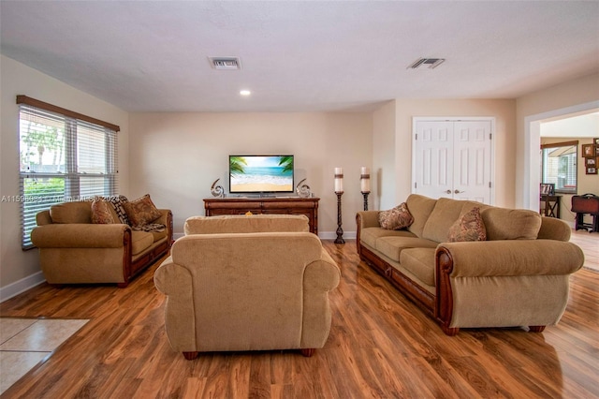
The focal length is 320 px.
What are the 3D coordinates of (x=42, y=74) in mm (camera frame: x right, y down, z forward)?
(-2963, -1441, 3654)

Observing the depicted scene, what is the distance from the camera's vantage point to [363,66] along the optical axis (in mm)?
3490

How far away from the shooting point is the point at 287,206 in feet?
17.6

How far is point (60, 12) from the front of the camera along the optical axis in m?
2.34

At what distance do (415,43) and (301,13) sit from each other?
1188 mm

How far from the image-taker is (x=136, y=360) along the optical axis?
2.02 m

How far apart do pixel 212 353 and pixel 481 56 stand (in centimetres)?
369

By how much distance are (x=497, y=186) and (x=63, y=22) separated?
5911mm

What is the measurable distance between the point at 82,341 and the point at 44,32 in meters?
2.51

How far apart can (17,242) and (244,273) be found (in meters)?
3.00

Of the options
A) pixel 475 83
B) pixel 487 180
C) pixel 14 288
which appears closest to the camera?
pixel 14 288

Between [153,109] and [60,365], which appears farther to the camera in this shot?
[153,109]

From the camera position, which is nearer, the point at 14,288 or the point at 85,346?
the point at 85,346

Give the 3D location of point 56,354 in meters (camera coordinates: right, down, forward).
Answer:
(-1.60, 1.02, 2.08)

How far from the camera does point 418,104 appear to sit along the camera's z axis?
5.08 meters

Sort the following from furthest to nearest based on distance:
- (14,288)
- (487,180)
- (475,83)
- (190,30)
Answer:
(487,180) → (475,83) → (14,288) → (190,30)

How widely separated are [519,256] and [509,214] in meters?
0.46

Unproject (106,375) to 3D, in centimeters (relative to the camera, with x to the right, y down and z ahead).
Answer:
(-114, 103, 187)

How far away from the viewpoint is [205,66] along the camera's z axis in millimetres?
3436

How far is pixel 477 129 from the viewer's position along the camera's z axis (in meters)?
5.15

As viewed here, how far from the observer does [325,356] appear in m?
2.05

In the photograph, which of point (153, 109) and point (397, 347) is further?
point (153, 109)

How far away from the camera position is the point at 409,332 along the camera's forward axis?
7.78ft
